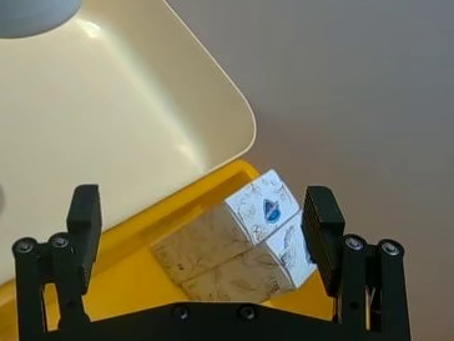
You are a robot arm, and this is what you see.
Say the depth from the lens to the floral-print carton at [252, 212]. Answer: 32.1 cm
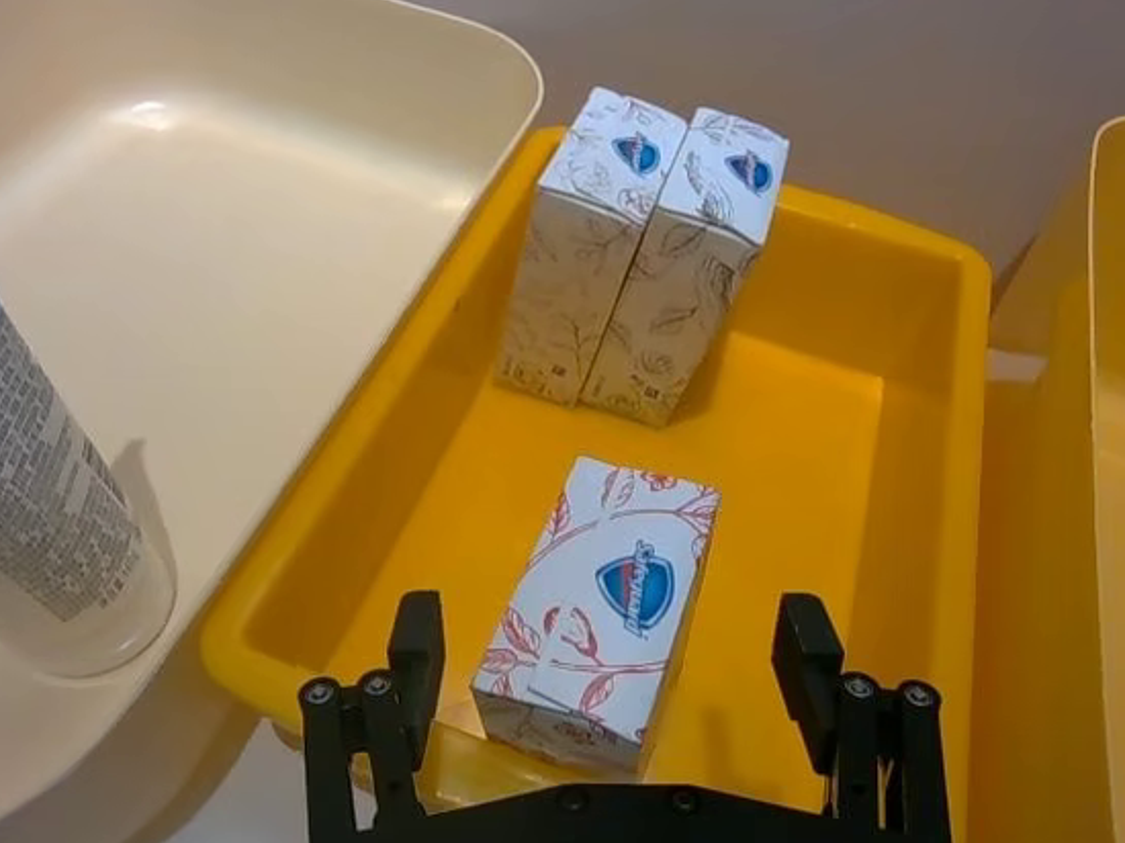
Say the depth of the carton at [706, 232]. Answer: 24.1 cm
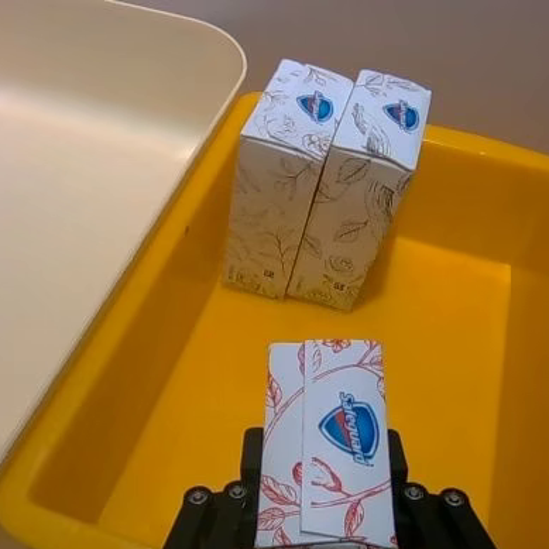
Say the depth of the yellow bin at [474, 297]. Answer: 31.1 cm
